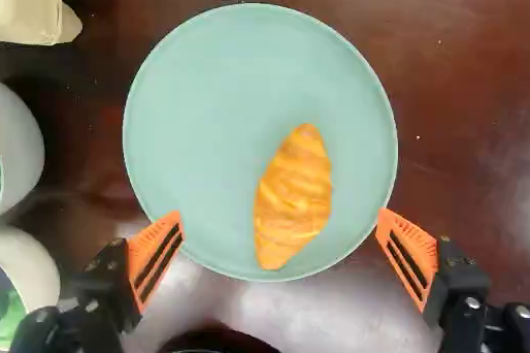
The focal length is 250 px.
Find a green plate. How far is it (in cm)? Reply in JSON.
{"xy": [198, 105], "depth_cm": 23.0}
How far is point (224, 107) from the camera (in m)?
0.228
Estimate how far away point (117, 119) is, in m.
0.259
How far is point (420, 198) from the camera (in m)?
0.227
